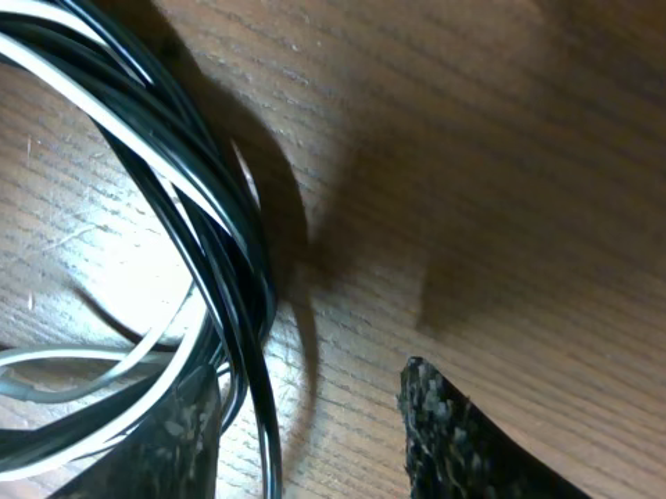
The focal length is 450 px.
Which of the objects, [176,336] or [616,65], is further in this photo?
[176,336]

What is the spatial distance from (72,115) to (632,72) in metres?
0.118

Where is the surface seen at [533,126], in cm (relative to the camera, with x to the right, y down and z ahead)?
(4.2, -2.6, 9.6)

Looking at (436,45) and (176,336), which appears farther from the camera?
(176,336)

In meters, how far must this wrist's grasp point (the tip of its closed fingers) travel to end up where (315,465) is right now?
0.039

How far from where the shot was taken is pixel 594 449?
0.121 metres

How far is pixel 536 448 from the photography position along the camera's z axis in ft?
0.398

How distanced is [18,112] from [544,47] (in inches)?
4.45

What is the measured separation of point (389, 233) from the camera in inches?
4.08

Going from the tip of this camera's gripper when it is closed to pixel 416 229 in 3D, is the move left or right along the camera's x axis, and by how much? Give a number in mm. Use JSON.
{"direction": "right", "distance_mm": 26}

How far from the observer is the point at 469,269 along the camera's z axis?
0.349 feet

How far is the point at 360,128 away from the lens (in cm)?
9.7

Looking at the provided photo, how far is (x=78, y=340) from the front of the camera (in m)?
0.113

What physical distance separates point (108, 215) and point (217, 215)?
31 millimetres

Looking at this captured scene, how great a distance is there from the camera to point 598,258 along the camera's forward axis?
10.5cm

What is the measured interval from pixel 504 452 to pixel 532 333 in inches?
2.13

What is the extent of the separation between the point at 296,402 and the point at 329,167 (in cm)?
6.2

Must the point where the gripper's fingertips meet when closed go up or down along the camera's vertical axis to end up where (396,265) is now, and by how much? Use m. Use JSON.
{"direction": "up", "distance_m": 0.031}

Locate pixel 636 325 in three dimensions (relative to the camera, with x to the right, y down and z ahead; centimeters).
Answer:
(7.1, 1.8, 11.0)

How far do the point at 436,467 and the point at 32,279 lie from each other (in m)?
0.103

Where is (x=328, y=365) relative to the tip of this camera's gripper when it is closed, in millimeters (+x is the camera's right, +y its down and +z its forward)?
(6, -5, 20)

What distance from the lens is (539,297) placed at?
108 mm

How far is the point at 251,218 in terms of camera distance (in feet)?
0.324

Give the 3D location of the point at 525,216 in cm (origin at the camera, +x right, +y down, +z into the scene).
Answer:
(4.2, -0.7, 10.2)
